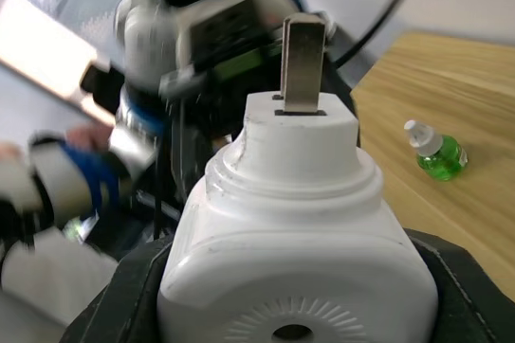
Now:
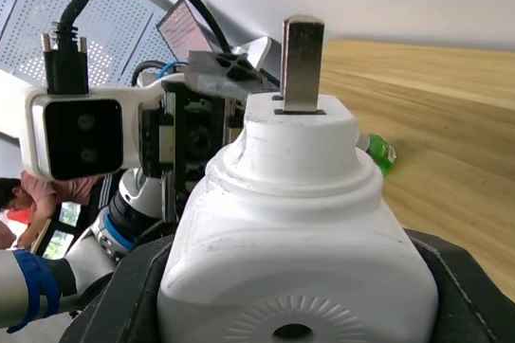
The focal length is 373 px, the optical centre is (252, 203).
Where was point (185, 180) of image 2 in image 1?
hidden
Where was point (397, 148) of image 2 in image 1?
[470, 152]
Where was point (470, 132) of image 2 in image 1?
out of view
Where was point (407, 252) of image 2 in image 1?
on the gripper
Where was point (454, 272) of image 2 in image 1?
on the gripper
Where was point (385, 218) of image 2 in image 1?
on the gripper
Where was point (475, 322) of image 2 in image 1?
on the gripper
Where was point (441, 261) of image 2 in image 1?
on the gripper
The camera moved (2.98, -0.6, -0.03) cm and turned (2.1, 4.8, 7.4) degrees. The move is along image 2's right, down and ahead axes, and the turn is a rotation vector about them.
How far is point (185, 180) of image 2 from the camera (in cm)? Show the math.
Match in image 1: hidden, so can't triangulate
Depth by eye: about 19.9 cm
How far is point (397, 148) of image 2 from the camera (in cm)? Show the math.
Match in image 1: (470, 152)
Lens distortion: small
Corrected for the turn = (470, 152) rotated by (-2.1, -4.8, -7.4) degrees = (422, 143)
Parallax in x = 422 - 397 = 25 px
Pixels from centre = 422 - 252 = 170 px
Depth = (focal length * move right - pixels from centre * move ahead) / parallax = (373 * 2.98 - 170 * (-0.03)) / 25 = (1111.54 - (-5.1)) / 25 = 1116.64 / 25 = 44.7 cm
